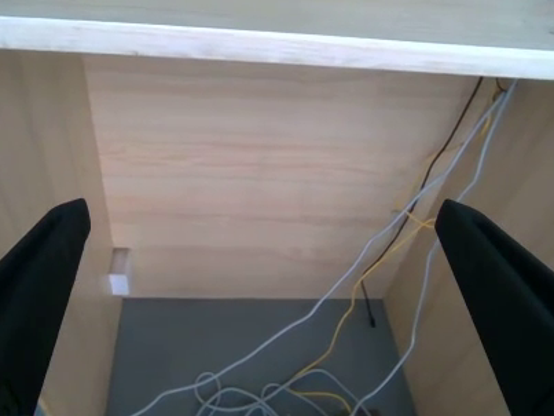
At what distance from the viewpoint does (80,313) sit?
2.419ft

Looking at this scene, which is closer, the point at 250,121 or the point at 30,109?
the point at 30,109

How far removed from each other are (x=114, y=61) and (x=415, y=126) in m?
0.556

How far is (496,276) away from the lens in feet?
0.365

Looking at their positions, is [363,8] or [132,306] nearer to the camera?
[363,8]

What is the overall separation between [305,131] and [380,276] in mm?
490

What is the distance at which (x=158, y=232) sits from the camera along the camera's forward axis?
1013 millimetres

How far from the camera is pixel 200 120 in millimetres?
838

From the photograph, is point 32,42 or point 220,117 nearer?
point 32,42

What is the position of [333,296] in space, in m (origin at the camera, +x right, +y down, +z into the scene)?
(0.146, 0.239, 1.245)

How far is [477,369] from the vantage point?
0.903 metres

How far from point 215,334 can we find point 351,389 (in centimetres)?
35.0

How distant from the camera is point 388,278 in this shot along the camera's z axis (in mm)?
1212

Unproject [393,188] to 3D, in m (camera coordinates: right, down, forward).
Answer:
(0.244, -0.040, 1.014)

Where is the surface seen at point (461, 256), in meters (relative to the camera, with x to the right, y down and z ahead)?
(0.048, 0.013, 0.128)

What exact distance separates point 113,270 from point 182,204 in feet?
0.695

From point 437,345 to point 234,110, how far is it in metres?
0.659

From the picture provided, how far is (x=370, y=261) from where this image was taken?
1159mm

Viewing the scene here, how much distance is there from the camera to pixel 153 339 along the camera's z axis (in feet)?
3.568

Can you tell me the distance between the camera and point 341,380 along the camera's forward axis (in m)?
1.110

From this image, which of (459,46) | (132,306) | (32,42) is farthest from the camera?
(132,306)

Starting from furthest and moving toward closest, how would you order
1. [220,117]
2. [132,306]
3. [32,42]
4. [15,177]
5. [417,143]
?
[132,306] > [417,143] > [220,117] > [15,177] > [32,42]

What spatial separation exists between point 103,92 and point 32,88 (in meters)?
0.271
